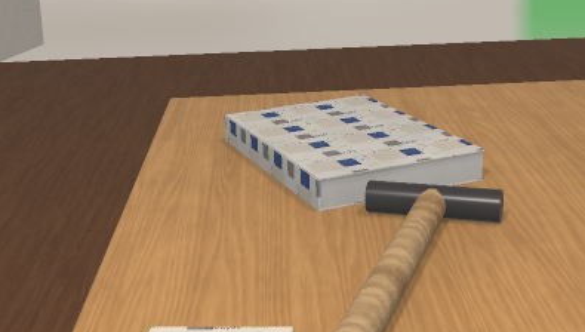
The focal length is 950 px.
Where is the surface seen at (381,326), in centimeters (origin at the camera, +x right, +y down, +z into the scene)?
(5.4, 9.6, 57.8)

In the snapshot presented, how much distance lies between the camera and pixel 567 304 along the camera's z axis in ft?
2.06

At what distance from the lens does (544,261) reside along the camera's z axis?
2.270 feet

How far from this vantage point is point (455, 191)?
767 millimetres

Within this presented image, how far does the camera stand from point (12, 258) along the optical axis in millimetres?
2523

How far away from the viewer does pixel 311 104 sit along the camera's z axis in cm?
104.1

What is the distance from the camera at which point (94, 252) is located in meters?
2.54

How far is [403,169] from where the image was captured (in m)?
0.83

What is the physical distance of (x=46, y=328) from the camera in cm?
214.1

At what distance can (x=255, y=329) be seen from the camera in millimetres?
555
